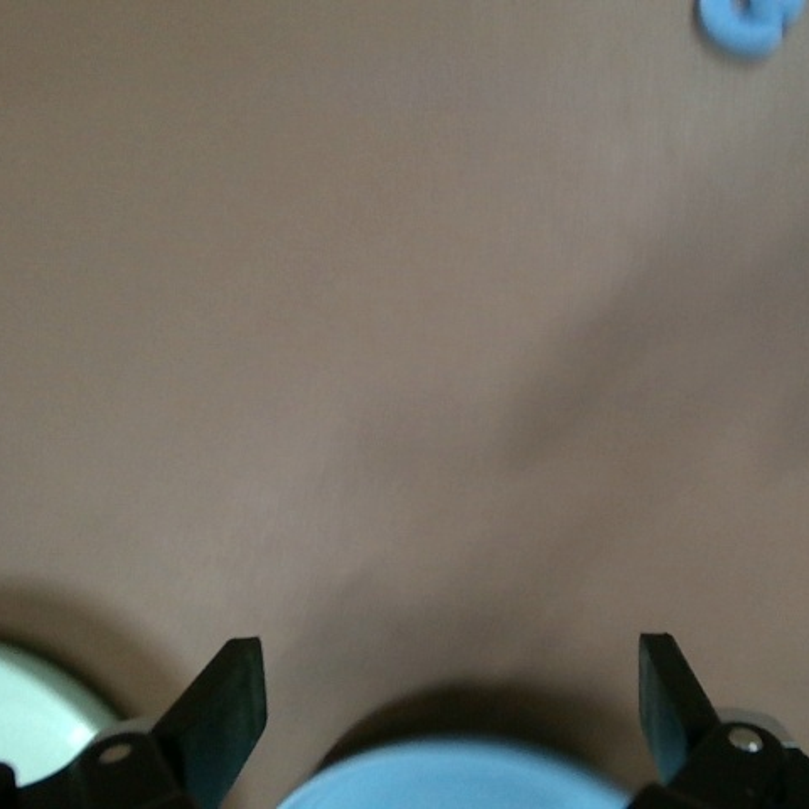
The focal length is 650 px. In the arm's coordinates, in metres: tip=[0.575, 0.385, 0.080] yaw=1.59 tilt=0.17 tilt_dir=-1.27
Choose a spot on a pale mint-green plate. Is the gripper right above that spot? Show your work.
Pale mint-green plate: pixel (22, 715)
Where the gripper would land: (500, 530)
Offset right in the picture ≈ -0.207 m
Offset up in the picture ≈ -0.088 m
Picture right, in the arm's axes = (cos(yaw), sin(yaw)) = (cos(1.59), sin(1.59)) = (-0.019, 1.000)
Picture up, in the arm's axes = (-sin(yaw), cos(yaw)) = (-1.000, -0.019)
Move = offset right × picture right + offset up × picture up = -0.207 × (-0.019, 1.000) + (-0.088) × (-1.000, -0.019) = (0.092, -0.205) m
New position = tip + move = (0.575, 0.385) + (0.092, -0.205) = (0.667, 0.180) m
Distance to move = √(0.092² + (-0.205)²) = 0.225 m
Lined up (within 0.02 m)? 0.225 ≥ 0.02, so no
